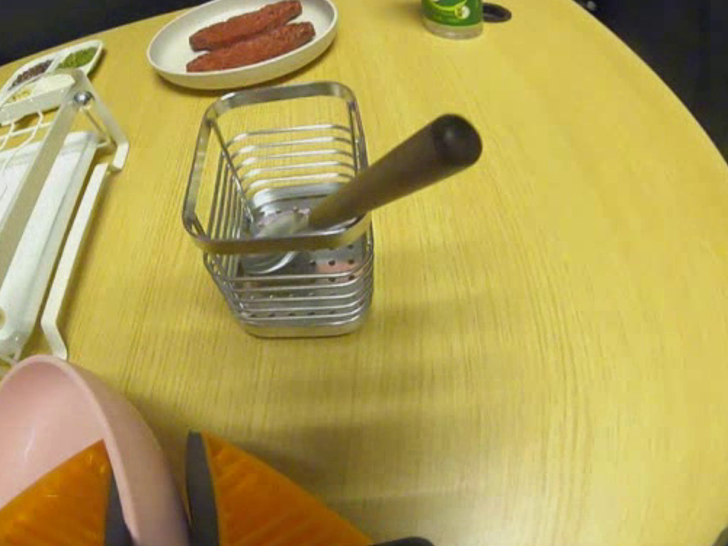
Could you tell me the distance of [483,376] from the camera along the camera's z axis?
0.776 feet

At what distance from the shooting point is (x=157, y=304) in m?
0.27

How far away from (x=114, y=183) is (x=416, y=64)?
0.940 feet

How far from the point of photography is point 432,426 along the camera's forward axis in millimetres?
225

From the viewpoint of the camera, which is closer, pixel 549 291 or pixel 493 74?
pixel 549 291

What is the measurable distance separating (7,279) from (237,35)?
33.8 cm

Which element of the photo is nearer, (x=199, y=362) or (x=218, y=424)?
(x=218, y=424)

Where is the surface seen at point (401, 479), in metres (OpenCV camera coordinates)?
(0.027, 0.111, 0.210)

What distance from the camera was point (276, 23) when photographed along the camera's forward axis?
0.42 meters

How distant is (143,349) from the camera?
25.2cm

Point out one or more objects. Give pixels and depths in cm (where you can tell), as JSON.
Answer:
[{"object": "square metal wire basket", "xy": [284, 217]}, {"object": "dark wooden-handled spoon", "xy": [385, 174], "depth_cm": 13.1}, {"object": "pale wooden table", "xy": [531, 317], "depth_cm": 25.2}, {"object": "round pink plate", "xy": [58, 446]}]

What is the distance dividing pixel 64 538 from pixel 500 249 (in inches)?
10.29

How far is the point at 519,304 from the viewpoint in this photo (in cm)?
25.7

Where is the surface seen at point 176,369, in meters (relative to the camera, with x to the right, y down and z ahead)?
(-0.101, 0.063, 0.245)

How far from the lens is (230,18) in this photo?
1.388ft

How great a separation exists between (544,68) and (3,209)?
50.5cm

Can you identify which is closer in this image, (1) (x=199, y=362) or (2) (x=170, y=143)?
(1) (x=199, y=362)

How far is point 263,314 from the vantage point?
0.24 m
